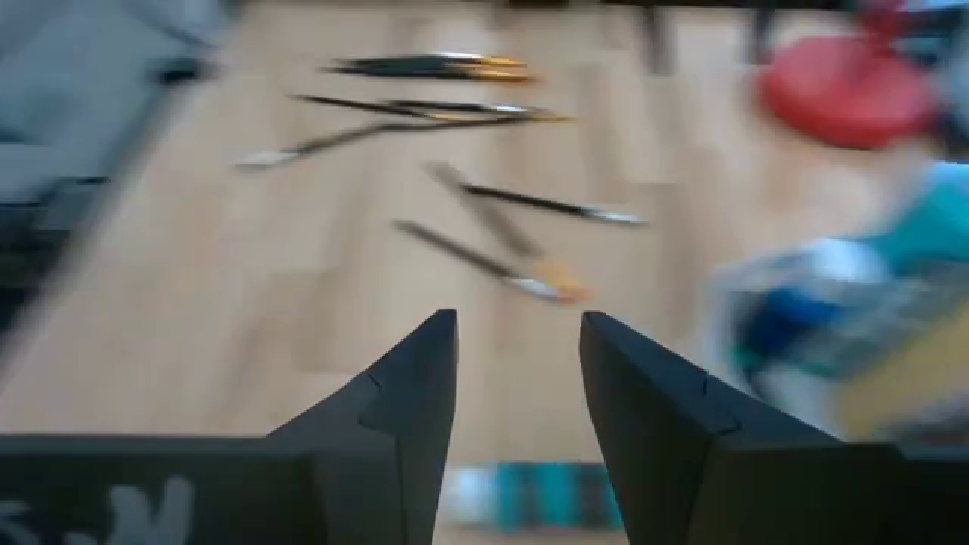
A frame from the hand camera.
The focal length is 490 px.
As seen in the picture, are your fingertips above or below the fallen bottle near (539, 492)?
Above

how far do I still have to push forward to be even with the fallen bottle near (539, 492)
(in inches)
3.6 inches

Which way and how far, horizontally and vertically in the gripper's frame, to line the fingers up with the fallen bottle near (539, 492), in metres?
Right 0.018 metres, down 0.129 metres

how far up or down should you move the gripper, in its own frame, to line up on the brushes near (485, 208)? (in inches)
Down 1.3 inches

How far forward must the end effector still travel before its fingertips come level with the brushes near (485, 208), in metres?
0.290 metres

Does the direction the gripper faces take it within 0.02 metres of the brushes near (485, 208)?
Nope

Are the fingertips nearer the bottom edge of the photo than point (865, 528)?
Nope

